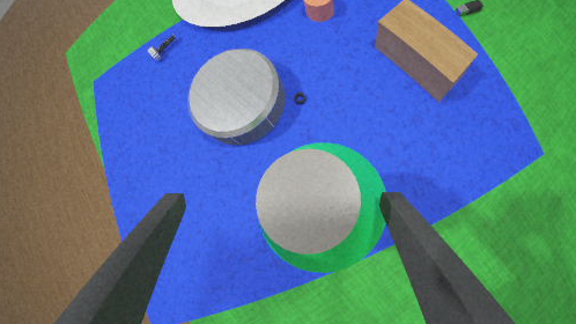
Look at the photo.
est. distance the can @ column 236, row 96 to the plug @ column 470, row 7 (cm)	25.5
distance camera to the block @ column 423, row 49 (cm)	20.8
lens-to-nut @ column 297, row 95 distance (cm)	26.1
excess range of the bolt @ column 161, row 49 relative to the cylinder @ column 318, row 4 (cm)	4.6
